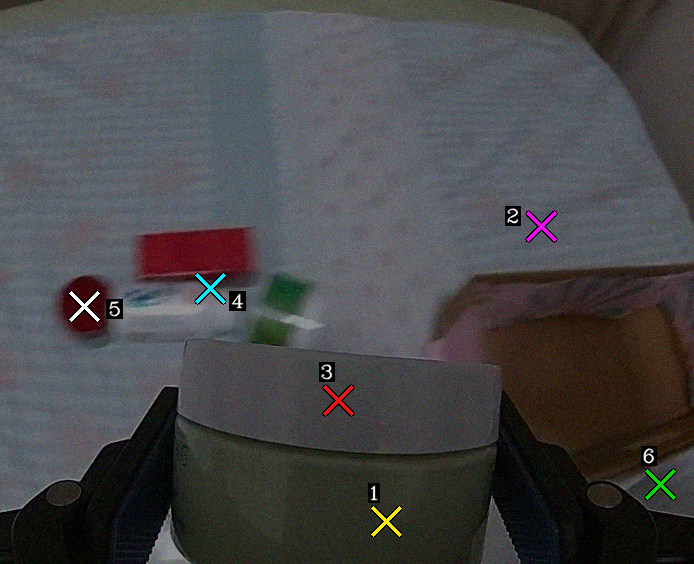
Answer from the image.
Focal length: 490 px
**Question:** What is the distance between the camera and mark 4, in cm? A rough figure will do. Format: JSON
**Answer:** {"estimate_cm": 41}

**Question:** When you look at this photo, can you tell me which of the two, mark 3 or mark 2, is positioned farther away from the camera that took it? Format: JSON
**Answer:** {"estimate": "mark 2"}

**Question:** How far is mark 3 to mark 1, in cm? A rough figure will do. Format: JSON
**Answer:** {"estimate_cm": 2}

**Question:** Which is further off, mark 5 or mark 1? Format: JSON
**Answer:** {"estimate": "mark 5"}

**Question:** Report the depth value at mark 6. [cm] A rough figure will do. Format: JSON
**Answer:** {"estimate_cm": 42}

